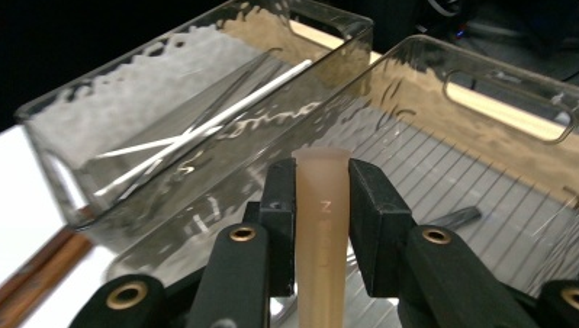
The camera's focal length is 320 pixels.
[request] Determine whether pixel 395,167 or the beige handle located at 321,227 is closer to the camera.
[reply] beige handle located at 321,227
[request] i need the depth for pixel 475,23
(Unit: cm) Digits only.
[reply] 143.6
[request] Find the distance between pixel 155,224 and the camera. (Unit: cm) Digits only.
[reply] 20.6
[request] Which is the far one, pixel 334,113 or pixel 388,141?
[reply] pixel 388,141
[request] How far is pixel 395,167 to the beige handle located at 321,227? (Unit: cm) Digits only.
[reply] 18.9
